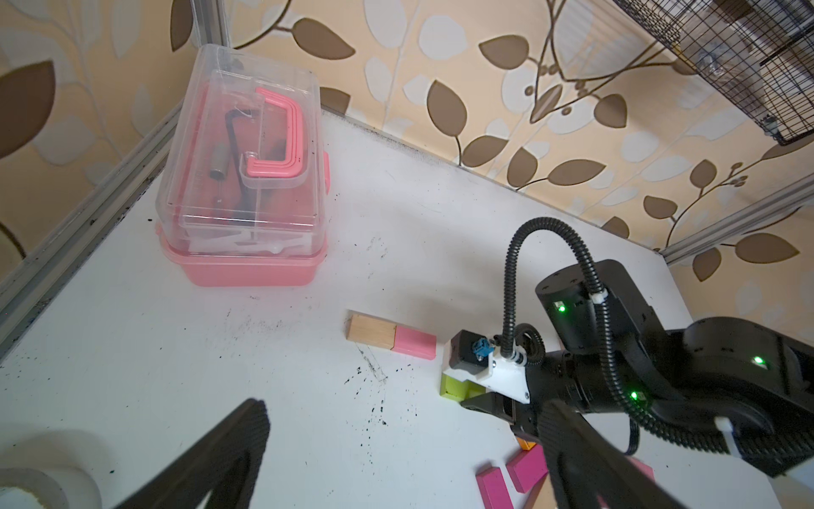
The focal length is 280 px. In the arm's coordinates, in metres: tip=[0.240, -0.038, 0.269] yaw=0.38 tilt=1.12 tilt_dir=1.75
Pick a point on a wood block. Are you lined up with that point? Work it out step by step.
Wood block: at (371, 331)
Spot straight below the gripper: (309, 449)
Gap right in the picture ≈ 0.052 m
Gap up in the picture ≈ 0.118 m
Picture right, in the arm's axes = (cos(yaw), sin(yaw)) = (cos(0.38), sin(0.38)) = (0.929, 0.371)
Picture up, in the arm's axes = (-sin(yaw), cos(yaw)) = (-0.371, 0.929)
Move = gap right * picture right + gap up * picture up = 0.052 * (0.929, 0.371) + 0.118 * (-0.371, 0.929) = (0.005, 0.129) m
New position = tip + move = (0.240, -0.038) + (0.005, 0.129) = (0.245, 0.091) m
Distance to move = sqrt(0.005^2 + 0.129^2) = 0.129 m
Lined up (within 0.02 m)? 0.129 >= 0.02, so no
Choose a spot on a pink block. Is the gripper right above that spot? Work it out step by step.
Pink block: at (413, 342)
Spot straight below the gripper: (309, 449)
Gap right in the picture ≈ 0.110 m
Gap up in the picture ≈ 0.112 m
Picture right, in the arm's axes = (cos(yaw), sin(yaw)) = (cos(0.38), sin(0.38)) = (0.929, 0.371)
Picture up, in the arm's axes = (-sin(yaw), cos(yaw)) = (-0.371, 0.929)
Move = gap right * picture right + gap up * picture up = 0.110 * (0.929, 0.371) + 0.112 * (-0.371, 0.929) = (0.061, 0.145) m
New position = tip + move = (0.240, -0.038) + (0.061, 0.145) = (0.301, 0.107) m
Distance to move = sqrt(0.061^2 + 0.145^2) = 0.157 m
Lined up (within 0.02 m)? 0.157 >= 0.02, so no
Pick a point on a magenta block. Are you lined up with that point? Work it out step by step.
Magenta block: at (527, 467)
Spot straight below the gripper: (309, 449)
Gap right in the picture ≈ 0.261 m
Gap up in the picture ≈ -0.015 m
Picture right, in the arm's axes = (cos(yaw), sin(yaw)) = (cos(0.38), sin(0.38)) = (0.929, 0.371)
Picture up, in the arm's axes = (-sin(yaw), cos(yaw)) = (-0.371, 0.929)
Move = gap right * picture right + gap up * picture up = 0.261 * (0.929, 0.371) + (-0.015) * (-0.371, 0.929) = (0.248, 0.083) m
New position = tip + move = (0.240, -0.038) + (0.248, 0.083) = (0.488, 0.045) m
Distance to move = sqrt(0.248^2 + 0.083^2) = 0.262 m
Lined up (within 0.02 m)? 0.262 >= 0.02, so no
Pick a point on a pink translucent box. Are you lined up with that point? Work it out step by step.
Pink translucent box: at (247, 174)
Spot straight below the gripper: (309, 449)
Gap right in the picture ≈ -0.114 m
Gap up in the picture ≈ 0.209 m
Picture right, in the arm's axes = (cos(yaw), sin(yaw)) = (cos(0.38), sin(0.38)) = (0.929, 0.371)
Picture up, in the arm's axes = (-sin(yaw), cos(yaw)) = (-0.371, 0.929)
Move = gap right * picture right + gap up * picture up = -0.114 * (0.929, 0.371) + 0.209 * (-0.371, 0.929) = (-0.183, 0.152) m
New position = tip + move = (0.240, -0.038) + (-0.183, 0.152) = (0.057, 0.114) m
Distance to move = sqrt((-0.183)^2 + 0.152^2) = 0.238 m
Lined up (within 0.02 m)? 0.238 >= 0.02, so no
